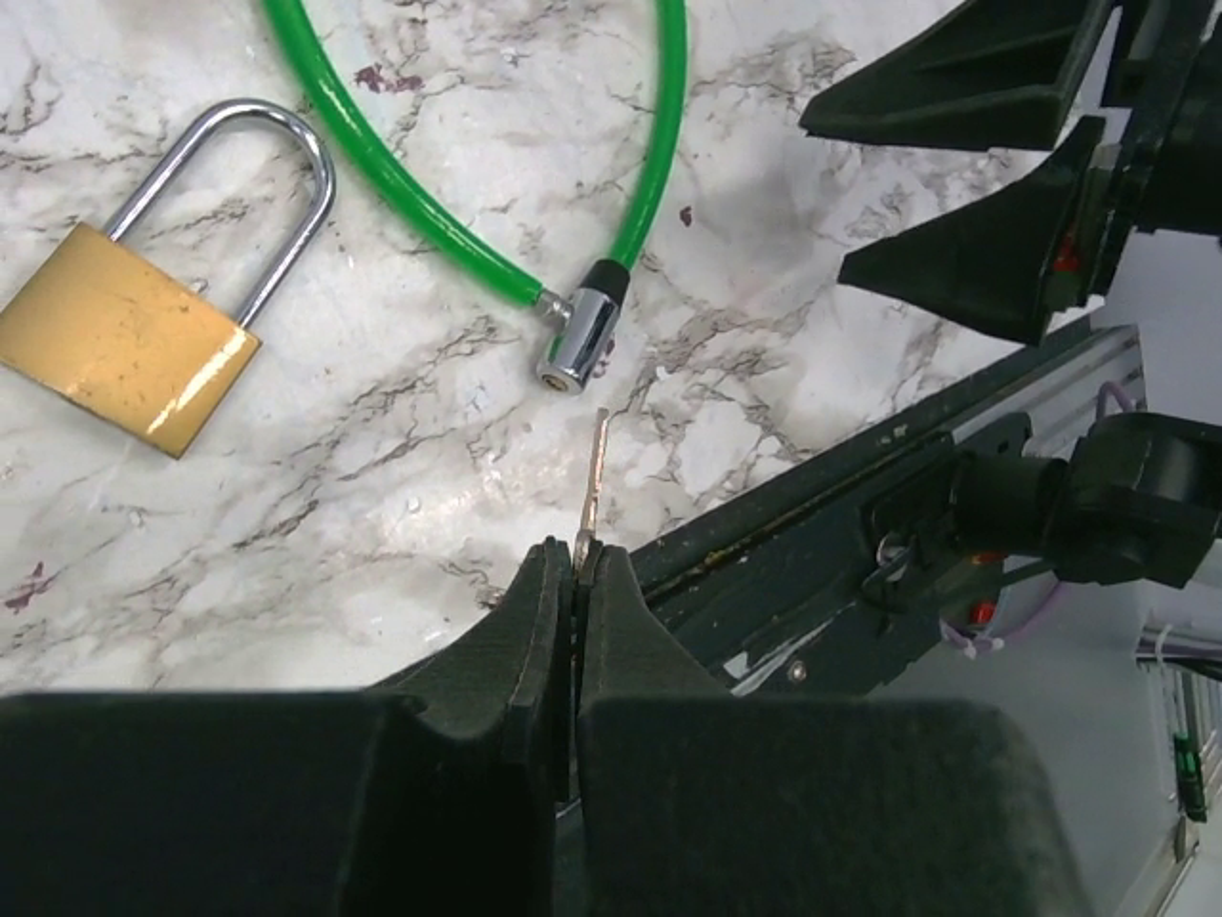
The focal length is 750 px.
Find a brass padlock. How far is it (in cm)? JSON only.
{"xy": [104, 329], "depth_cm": 21.0}
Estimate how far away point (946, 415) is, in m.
0.498
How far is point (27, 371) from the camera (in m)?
0.200
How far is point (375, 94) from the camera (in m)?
0.268
